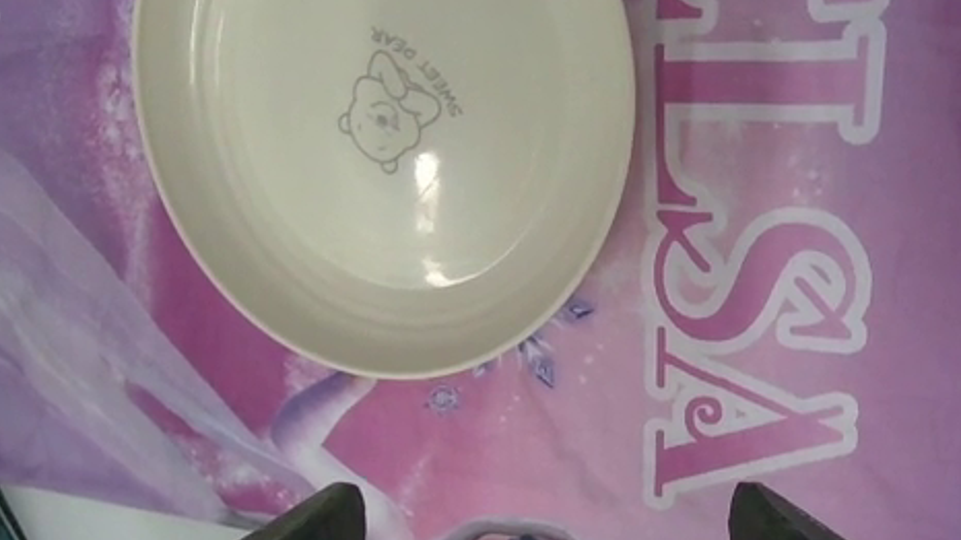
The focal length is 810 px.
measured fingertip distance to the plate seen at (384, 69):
8 inches
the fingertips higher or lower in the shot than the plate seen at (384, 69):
lower
